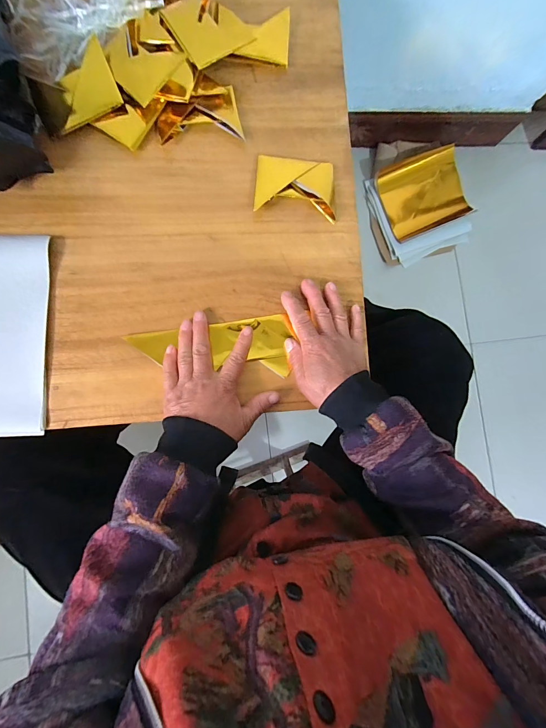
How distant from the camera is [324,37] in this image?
16.78 inches

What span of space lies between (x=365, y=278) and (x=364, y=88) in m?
0.431

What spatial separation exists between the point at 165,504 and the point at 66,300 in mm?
254

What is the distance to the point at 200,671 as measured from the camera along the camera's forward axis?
18.1 cm

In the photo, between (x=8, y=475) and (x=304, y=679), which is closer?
(x=304, y=679)

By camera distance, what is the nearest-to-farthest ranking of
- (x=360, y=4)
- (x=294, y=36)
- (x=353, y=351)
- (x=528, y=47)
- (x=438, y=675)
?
(x=438, y=675), (x=353, y=351), (x=294, y=36), (x=360, y=4), (x=528, y=47)

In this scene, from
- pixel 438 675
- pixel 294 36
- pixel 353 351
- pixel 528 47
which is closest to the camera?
pixel 438 675

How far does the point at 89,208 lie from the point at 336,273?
30.3 centimetres

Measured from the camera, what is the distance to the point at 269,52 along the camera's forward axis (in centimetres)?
40.6

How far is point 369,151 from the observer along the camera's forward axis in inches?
36.58

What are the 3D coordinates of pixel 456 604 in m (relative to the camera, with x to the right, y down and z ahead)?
(0.108, 0.141, 0.192)

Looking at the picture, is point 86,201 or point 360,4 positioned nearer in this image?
point 86,201

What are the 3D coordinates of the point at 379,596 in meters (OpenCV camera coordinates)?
(0.068, 0.150, 0.212)

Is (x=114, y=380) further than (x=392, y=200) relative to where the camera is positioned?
No

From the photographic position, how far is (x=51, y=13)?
36.7 cm

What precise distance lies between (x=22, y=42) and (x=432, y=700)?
675mm

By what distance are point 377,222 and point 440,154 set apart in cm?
25.4

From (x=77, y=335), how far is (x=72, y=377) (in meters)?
0.047

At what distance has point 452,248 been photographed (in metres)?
0.906

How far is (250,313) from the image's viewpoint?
1.281ft

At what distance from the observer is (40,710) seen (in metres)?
0.198

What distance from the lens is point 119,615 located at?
243 mm

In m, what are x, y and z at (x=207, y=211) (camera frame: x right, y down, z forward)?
(-0.079, -0.185, 0.394)
